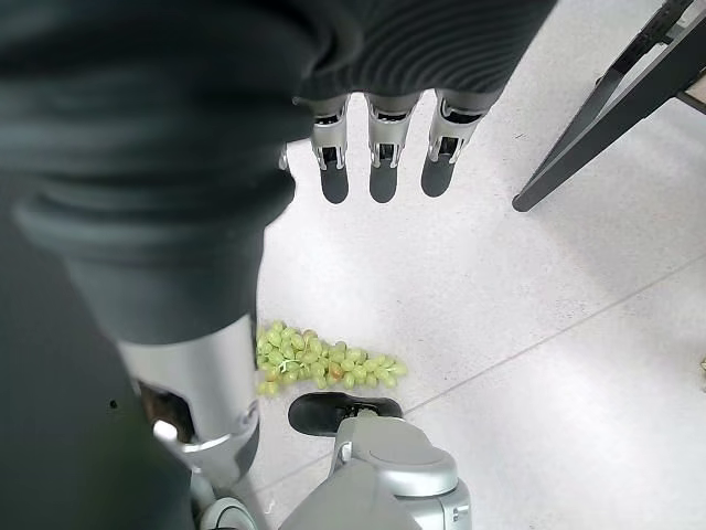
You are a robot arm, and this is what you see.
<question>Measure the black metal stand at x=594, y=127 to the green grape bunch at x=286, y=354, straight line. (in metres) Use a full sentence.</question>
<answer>The actual distance between the black metal stand at x=594, y=127 and the green grape bunch at x=286, y=354 is close to 0.515 metres.</answer>
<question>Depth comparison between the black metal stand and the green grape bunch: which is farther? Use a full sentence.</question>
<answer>In this photo, of the black metal stand and the green grape bunch, the more distant one is the green grape bunch.</answer>
